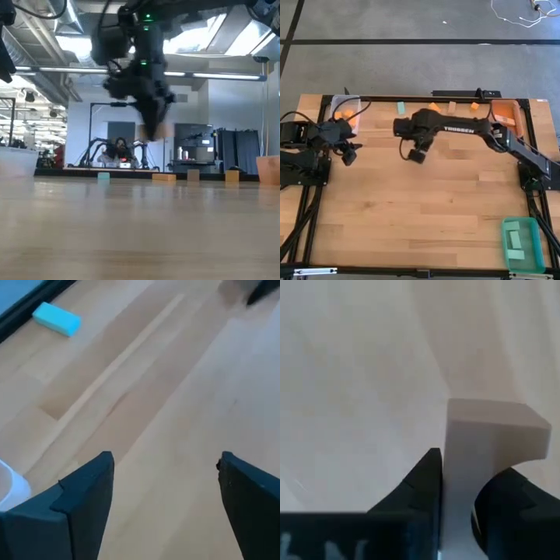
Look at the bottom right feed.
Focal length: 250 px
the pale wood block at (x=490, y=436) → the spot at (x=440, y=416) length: 11.1 cm
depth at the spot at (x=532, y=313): 16.5 cm
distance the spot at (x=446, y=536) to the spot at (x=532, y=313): 15.1 cm
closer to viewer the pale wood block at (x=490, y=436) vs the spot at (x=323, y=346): the pale wood block at (x=490, y=436)
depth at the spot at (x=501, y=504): 6.5 cm
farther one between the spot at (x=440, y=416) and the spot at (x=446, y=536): the spot at (x=440, y=416)
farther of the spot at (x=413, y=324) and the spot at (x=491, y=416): the spot at (x=413, y=324)
